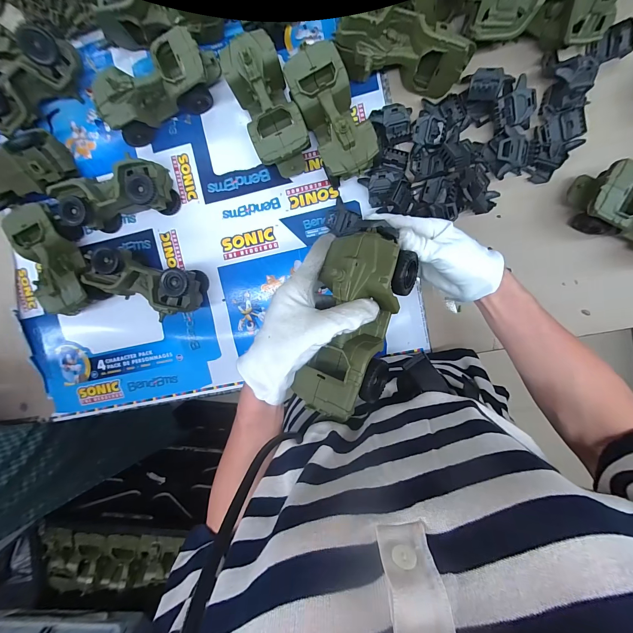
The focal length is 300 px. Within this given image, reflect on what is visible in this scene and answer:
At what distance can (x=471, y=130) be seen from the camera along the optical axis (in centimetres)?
46.1

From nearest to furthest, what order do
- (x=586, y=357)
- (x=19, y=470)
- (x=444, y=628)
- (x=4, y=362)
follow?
(x=444, y=628), (x=586, y=357), (x=19, y=470), (x=4, y=362)

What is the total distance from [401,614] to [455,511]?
0.207 feet

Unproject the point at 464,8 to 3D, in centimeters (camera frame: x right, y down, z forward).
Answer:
(20.2, -42.1, 41.6)

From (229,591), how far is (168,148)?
0.599m

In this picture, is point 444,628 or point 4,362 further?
point 4,362

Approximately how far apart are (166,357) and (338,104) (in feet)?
1.643

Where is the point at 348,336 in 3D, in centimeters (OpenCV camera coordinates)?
(3.2, 2.0, 30.1)

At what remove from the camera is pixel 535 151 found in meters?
0.443

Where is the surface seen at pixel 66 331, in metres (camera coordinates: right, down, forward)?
(-0.462, 0.028, 0.562)

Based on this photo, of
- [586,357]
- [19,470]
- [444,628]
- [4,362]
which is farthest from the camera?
[4,362]

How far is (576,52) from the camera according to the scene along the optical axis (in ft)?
1.444

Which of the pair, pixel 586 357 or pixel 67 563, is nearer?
pixel 586 357

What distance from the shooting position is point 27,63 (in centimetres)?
44.0

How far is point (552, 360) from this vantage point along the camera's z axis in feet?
0.991

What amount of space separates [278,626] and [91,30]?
773 mm

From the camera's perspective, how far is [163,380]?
56.3 cm

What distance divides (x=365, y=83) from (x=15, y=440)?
0.858 meters

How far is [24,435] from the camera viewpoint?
0.563m

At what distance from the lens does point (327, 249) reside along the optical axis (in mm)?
314

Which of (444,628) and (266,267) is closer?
(444,628)

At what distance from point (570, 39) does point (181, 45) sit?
522mm

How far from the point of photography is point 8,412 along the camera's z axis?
0.572m
